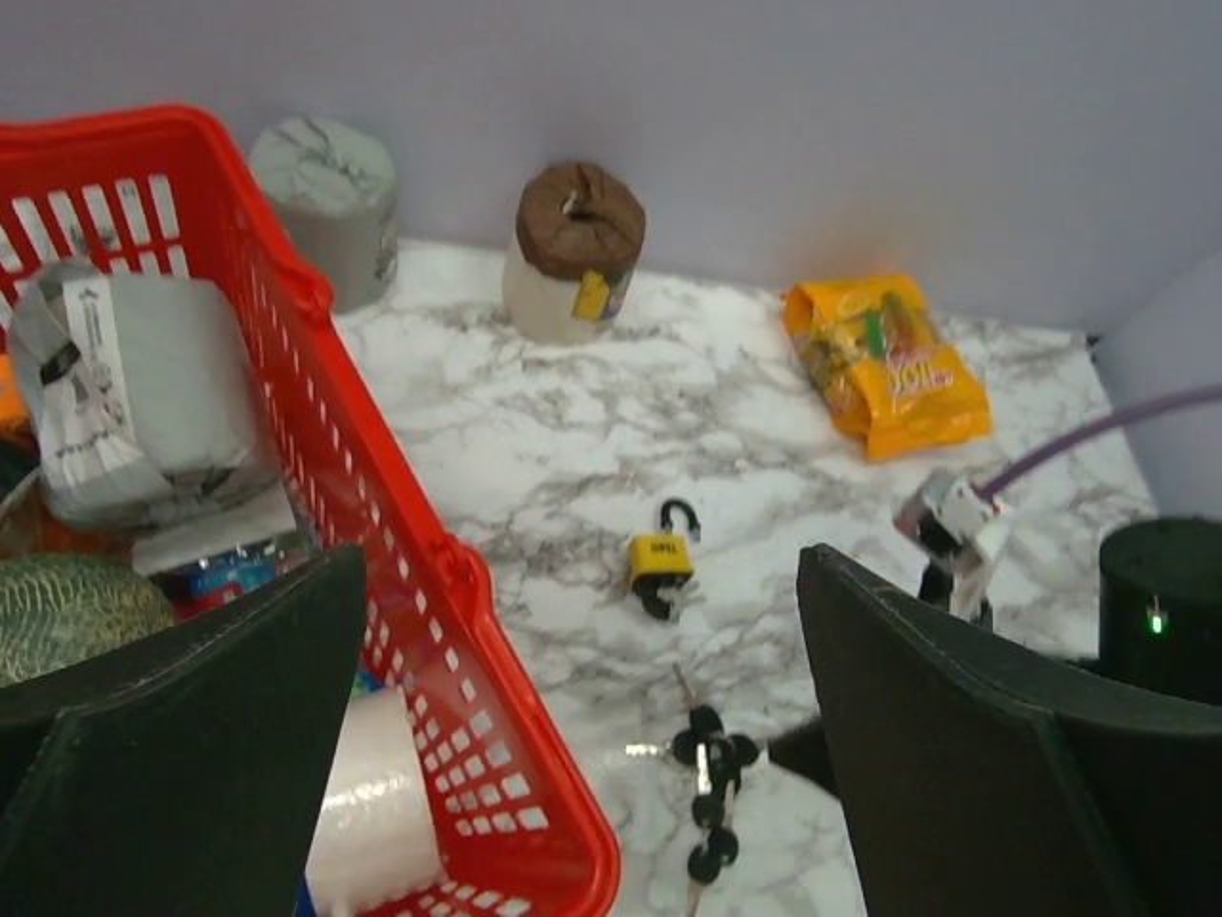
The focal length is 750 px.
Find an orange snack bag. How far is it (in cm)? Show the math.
Position in the image: (898, 390)
Edges: (844, 281), (929, 446)
Span in pixels = sqrt((929 - 844)^2 + (446 - 281)^2) = 186 px
Actual span: about 18.1 cm
Depth = focal length * actual span / span in pixels = 750 * 18.1 / 186 = 73.0 cm
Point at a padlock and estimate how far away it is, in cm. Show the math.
Position in the image: (659, 562)
Edges: (628, 553), (692, 563)
Span in pixels = sqrt((692 - 628)^2 + (563 - 553)^2) = 65 px
Actual span: about 5.1 cm
Depth = focal length * actual span / span in pixels = 750 * 5.1 / 65 = 58.8 cm
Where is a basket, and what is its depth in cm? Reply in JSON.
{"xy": [146, 190], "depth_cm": 40.4}
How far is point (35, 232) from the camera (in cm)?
40.1
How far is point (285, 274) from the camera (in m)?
0.36
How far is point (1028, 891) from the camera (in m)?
0.07
